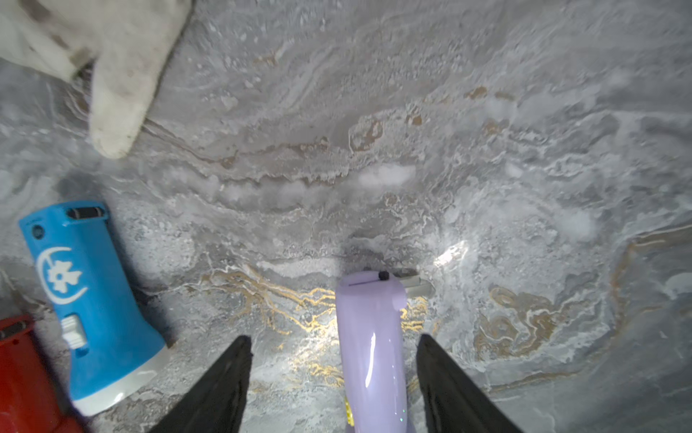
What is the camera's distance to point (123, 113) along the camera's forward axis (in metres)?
0.15

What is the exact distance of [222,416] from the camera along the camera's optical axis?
76 millimetres

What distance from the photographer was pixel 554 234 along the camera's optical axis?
0.15 metres

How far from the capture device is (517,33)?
13.1 cm

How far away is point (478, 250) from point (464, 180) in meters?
0.04

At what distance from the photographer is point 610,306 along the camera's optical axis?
150 millimetres

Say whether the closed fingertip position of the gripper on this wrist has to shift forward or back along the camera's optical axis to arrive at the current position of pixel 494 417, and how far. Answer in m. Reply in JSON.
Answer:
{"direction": "back", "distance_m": 0.037}

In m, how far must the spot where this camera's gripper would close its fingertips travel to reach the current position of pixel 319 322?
0.08

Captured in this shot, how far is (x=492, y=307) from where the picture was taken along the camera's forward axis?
0.510 ft

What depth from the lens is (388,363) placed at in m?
0.13

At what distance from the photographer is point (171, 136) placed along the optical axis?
0.16m

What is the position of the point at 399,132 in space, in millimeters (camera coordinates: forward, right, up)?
(144, 38, 44)

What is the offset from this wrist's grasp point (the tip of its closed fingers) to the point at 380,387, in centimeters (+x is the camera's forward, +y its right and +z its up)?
(4.1, 2.5, -4.1)

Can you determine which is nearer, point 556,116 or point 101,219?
point 556,116

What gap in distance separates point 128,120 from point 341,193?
0.14 metres

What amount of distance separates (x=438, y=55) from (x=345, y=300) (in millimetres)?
138

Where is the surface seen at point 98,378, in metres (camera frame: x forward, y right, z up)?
(0.142, -0.139, -0.091)

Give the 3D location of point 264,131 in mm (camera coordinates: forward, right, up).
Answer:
(150, -44, 47)

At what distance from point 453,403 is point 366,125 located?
0.413 ft

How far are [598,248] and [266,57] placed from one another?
22.5 centimetres

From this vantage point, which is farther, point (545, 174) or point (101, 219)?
point (101, 219)

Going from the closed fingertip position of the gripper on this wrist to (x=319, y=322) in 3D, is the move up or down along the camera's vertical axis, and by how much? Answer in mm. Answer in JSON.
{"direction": "down", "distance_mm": 20}

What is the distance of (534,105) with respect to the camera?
0.445ft

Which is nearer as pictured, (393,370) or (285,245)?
(393,370)

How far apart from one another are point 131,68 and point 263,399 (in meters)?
0.22
